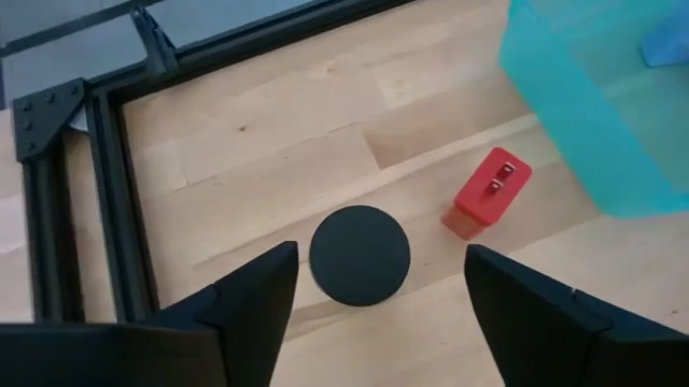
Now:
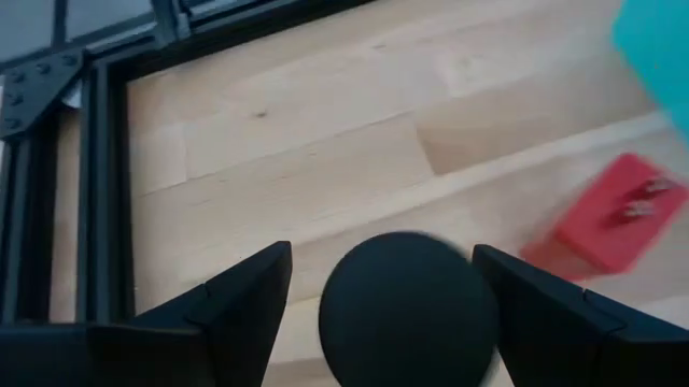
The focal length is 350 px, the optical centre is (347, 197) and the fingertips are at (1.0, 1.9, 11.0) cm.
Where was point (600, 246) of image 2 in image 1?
[482, 210]
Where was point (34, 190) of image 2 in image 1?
[57, 202]
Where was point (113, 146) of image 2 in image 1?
[122, 161]
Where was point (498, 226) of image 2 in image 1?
[426, 202]
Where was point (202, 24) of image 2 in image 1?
[186, 55]
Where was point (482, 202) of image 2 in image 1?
[414, 186]
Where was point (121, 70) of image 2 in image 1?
[116, 95]
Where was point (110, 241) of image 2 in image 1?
[131, 237]
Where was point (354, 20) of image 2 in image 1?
[310, 50]
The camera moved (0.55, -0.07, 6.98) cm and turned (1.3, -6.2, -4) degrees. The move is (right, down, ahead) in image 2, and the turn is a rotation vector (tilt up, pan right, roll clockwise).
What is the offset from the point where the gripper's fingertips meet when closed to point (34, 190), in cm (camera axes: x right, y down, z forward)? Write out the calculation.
In image 1: (57, 202)
Lens distortion: small
Corrected for the turn = (57, 202) rotated by (-1.3, 6.2, 4) degrees = (116, 192)
Disparity in x = 116 - 34 = 82 px
Pixels from centre = 116 - 347 = -231 px
Depth = (focal length * move right - pixels from centre * move ahead) / disparity = (350 * 0.55 - (-231) * 6.98) / 82 = (192.5 - (-1612.38)) / 82 = 1804.88 / 82 = 22.0 cm
Right of the camera ~ -20.0 cm
Down from the camera ~ -0.4 cm
From the fingertips = (right, down, depth) - fingertips = (-20.0, -0.4, 22.0) - (1.0, 1.9, 11.0) = (-21.0, -2.3, 11.0) cm
Between the fingers? no
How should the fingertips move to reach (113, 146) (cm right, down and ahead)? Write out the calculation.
In image 1: (122, 161)
Lens distortion: small
Corrected for the turn = (122, 161) rotated by (-1.3, 6.2, 4) degrees = (175, 158)
Disparity in x = 175 - 113 = 62 px
Pixels from centre = 175 - 347 = -172 px
Depth = (focal length * move right - pixels from centre * move ahead) / disparity = (350 * 0.55 - (-172) * 6.98) / 62 = (192.5 - (-1200.56)) / 62 = 1393.06 / 62 = 22.5 cm
Right of the camera ~ -15.3 cm
Down from the camera ~ -3.3 cm
From the fingertips = (right, down, depth) - fingertips = (-15.3, -3.3, 22.5) - (1.0, 1.9, 11.0) = (-16.3, -5.2, 11.5) cm
Between the fingers? no
